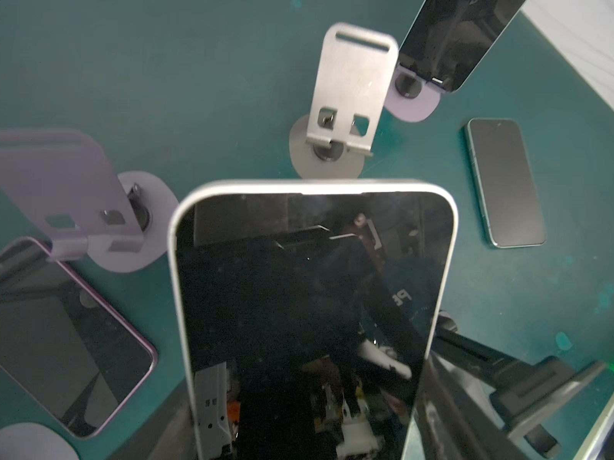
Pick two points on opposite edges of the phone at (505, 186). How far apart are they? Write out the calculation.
Actual size ≈ 14.8 cm
Opposite edges: (489, 118), (519, 246)
Apparent size = √((519 − 489)² + (246 − 118)²) = 131 px
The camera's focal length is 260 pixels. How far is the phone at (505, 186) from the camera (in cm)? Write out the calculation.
Depth = focal length × actual size / apparent size = 260 × 14.8 / 131 = 29.4 cm
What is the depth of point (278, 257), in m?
0.06
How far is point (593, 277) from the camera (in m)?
0.30
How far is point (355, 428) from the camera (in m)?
0.08
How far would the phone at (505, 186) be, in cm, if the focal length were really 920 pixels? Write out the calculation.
Depth = focal length × actual size / apparent size = 920 × 14.8 / 131 = 103.9 cm
